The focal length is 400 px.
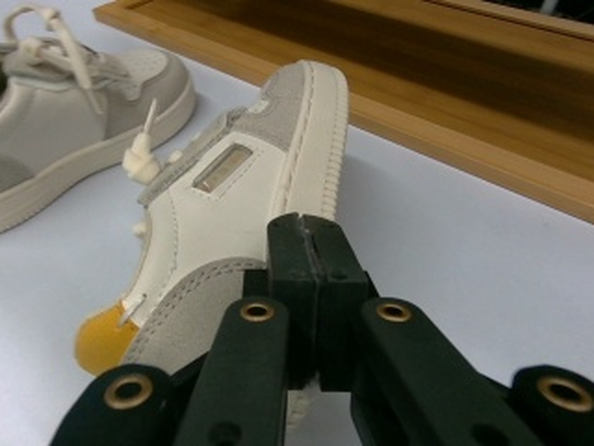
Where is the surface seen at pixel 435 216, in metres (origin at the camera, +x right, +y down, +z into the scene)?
(0.071, -0.003, 0.216)

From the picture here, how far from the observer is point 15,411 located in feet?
0.461

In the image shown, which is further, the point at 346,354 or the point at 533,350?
the point at 533,350

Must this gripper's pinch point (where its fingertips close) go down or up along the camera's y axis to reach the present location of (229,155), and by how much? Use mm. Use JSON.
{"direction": "up", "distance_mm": 27}

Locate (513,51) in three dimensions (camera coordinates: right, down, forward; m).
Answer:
(0.169, -0.135, 0.328)

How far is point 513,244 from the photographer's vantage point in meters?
0.206

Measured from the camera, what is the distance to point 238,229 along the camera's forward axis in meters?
0.102

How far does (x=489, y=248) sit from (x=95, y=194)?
0.206 metres

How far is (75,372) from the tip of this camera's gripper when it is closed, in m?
0.108

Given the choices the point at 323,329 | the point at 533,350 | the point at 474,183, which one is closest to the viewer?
the point at 323,329

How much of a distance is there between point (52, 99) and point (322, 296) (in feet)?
0.608

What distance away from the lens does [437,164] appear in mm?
243

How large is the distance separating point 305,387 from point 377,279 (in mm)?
115

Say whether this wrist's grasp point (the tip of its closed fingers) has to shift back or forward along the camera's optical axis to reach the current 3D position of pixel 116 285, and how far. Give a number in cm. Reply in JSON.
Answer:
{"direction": "forward", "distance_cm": 6.5}

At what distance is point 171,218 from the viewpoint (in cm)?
10.7

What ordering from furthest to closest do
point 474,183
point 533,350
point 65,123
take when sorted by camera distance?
point 474,183, point 65,123, point 533,350

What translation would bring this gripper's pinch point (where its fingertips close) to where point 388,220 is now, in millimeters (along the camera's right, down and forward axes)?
(47, -8, 100)

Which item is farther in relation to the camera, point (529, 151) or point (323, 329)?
point (529, 151)

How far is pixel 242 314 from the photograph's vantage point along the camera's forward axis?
0.068m

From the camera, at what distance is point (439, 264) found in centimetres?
19.5

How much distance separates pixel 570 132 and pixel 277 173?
228mm

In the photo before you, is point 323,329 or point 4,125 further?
point 4,125

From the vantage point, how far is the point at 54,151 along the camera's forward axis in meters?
0.200

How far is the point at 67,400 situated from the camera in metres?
0.144

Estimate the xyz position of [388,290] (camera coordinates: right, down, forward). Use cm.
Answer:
(4.1, 3.0, 18.5)

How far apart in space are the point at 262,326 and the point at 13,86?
0.187 m

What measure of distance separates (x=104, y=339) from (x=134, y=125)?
164 millimetres
